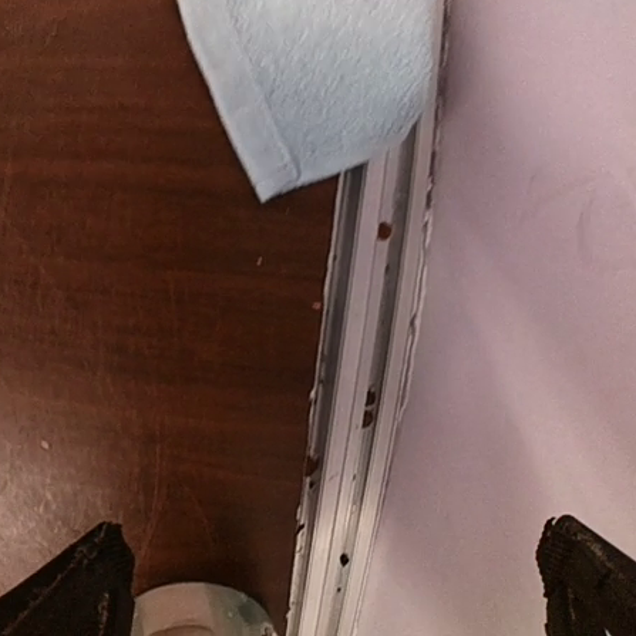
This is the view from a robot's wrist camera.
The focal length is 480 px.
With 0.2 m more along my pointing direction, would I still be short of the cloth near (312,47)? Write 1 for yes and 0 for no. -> 0
